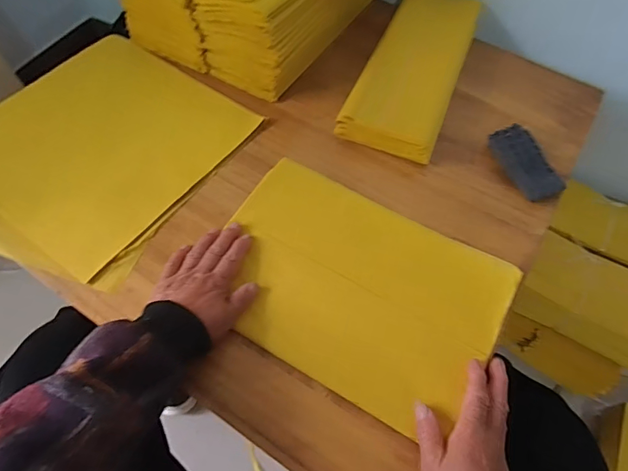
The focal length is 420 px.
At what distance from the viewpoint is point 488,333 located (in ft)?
1.415

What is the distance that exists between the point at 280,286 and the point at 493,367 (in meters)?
0.234

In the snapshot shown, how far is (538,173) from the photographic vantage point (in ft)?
1.661

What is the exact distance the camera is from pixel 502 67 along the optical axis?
63.7cm

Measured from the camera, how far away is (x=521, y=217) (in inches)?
19.59

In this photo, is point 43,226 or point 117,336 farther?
point 43,226

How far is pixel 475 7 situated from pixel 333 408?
1.957ft

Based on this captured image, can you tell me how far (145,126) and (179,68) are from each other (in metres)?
0.108

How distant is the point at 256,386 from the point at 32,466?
183 millimetres

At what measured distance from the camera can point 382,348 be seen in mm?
428

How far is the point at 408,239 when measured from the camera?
0.456 metres

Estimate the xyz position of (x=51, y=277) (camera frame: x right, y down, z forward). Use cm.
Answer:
(-28.6, 4.5, 47.0)

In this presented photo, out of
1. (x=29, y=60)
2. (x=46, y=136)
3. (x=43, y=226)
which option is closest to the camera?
(x=43, y=226)

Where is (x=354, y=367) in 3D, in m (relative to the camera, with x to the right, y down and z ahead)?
(0.042, 0.133, 0.423)

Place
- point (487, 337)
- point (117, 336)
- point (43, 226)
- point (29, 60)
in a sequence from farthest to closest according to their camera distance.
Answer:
point (29, 60) > point (43, 226) > point (487, 337) > point (117, 336)

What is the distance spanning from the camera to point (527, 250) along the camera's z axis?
0.479m

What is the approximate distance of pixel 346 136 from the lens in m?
0.542

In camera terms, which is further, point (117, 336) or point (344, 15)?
point (344, 15)

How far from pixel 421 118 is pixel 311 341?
1.020 feet

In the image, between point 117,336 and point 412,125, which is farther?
point 412,125

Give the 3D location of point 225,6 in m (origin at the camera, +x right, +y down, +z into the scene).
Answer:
(-0.107, -0.281, 0.505)

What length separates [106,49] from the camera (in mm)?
630

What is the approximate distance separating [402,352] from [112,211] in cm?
37.6
